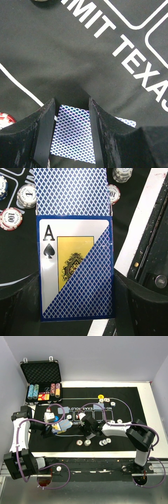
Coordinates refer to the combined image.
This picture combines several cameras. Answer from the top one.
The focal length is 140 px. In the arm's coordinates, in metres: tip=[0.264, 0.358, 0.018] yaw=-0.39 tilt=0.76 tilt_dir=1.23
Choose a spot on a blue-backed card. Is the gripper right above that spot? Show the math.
Blue-backed card: at (72, 135)
Going straight down, the gripper lands at: (71, 102)
Gap right in the image ≈ 0.001 m
Gap up in the image ≈ -0.040 m
Image right, in the arm's axes = (cos(yaw), sin(yaw)) = (cos(-0.39), sin(-0.39)) = (0.925, -0.380)
Image up, in the arm's axes = (-sin(yaw), cos(yaw)) = (0.380, 0.925)
Move = gap right · image right + gap up · image up = 0.001 · (0.925, -0.380) + (-0.040) · (0.380, 0.925) = (-0.014, -0.037) m
Goal = tip + move = (0.264, 0.358) + (-0.014, -0.037) = (0.250, 0.321) m
Length of the move = √((-0.014)² + (-0.037)²) = 0.040 m
Lined up (within 0.02 m)? 0.040 ≥ 0.02, so no
